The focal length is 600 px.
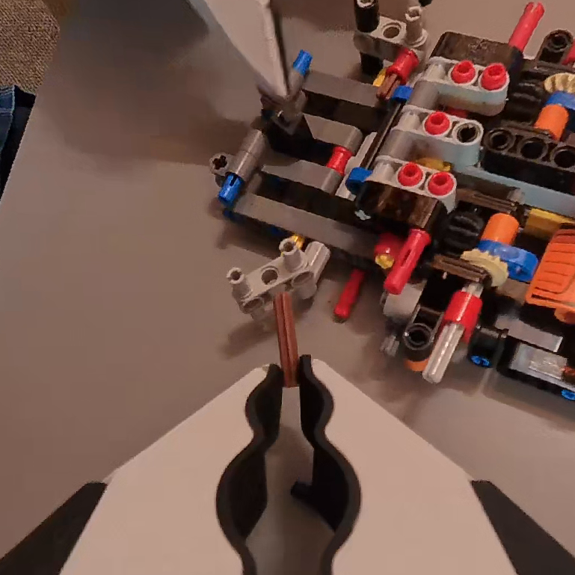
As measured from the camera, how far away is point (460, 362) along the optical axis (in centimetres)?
17.1

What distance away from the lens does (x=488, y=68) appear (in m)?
0.17

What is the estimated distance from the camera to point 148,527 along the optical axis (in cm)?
8.0

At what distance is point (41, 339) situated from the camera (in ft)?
0.69

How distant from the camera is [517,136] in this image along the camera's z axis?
0.521 ft
